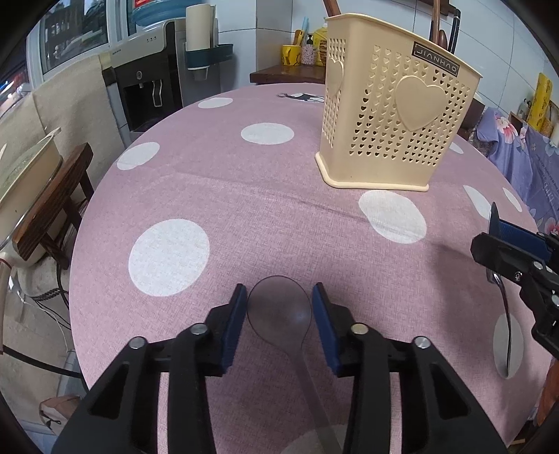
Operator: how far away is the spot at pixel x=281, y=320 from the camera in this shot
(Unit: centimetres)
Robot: It's about 11.3 centimetres away.
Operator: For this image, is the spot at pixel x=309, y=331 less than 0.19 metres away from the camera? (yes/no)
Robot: Yes
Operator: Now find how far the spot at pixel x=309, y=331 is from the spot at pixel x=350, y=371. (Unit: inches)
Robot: I'd say 2.1 inches.
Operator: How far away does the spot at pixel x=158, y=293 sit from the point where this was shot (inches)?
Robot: About 4.9 inches from the camera.
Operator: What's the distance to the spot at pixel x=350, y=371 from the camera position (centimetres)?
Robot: Roughly 6.4 centimetres.
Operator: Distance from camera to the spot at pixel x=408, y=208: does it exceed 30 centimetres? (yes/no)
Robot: No
